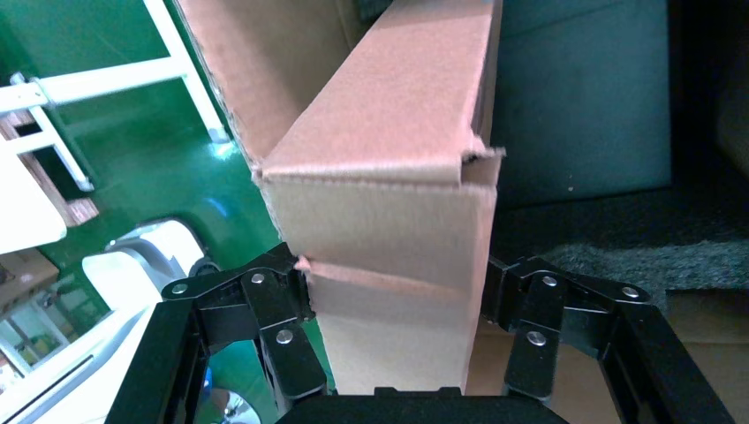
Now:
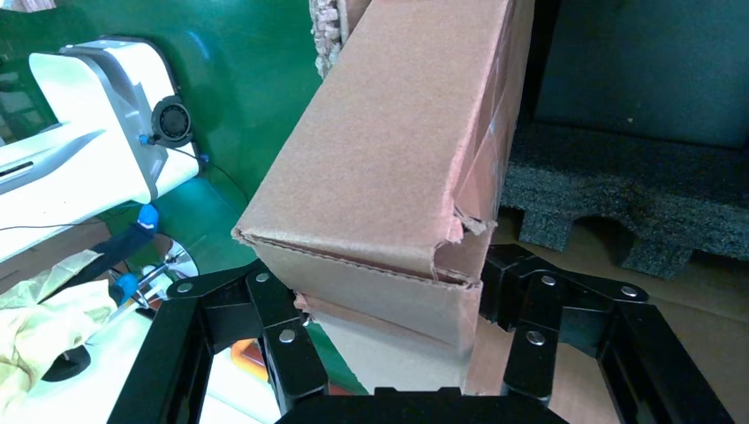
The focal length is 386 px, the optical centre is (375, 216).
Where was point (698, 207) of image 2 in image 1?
[645, 254]
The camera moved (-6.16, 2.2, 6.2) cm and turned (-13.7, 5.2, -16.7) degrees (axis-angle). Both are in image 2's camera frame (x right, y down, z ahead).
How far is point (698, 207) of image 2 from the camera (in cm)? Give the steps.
In image 1: (645, 254)
Lens distortion: small
Without the rotation = (645, 254) rotated by (13.7, -5.2, 16.7) degrees = (585, 229)
Disparity in x = 585 - 698 = -113 px
Pixels from centre = 585 - 375 = 210 px
Depth = (focal length · move right - pixels from centre · move ahead) / disparity = (386 · (-6.16) - 210 · 6.2) / (-113) = (-2377.76 - 1302) / (-113) = -3679.76 / (-113) = 32.6 cm
